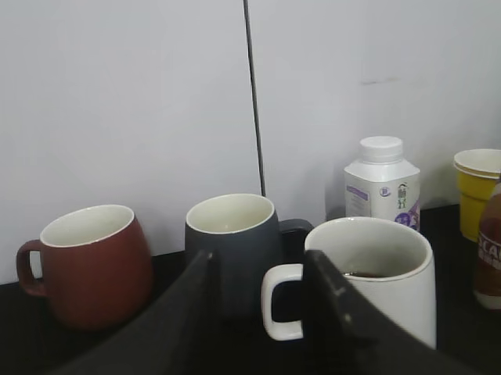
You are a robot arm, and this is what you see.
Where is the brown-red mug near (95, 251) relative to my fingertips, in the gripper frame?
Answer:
Left 12.9 centimeters, down 9.4 centimeters and forward 16.9 centimeters.
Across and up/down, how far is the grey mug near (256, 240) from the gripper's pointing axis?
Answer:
Right 0.1 centimeters and down 8.3 centimeters.
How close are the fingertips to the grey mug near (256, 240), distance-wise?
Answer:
18.7 centimeters.
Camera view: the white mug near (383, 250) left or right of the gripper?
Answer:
Right.
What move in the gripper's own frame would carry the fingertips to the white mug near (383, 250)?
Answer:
Right 8.7 centimeters, down 6.7 centimeters and forward 12.9 centimeters.
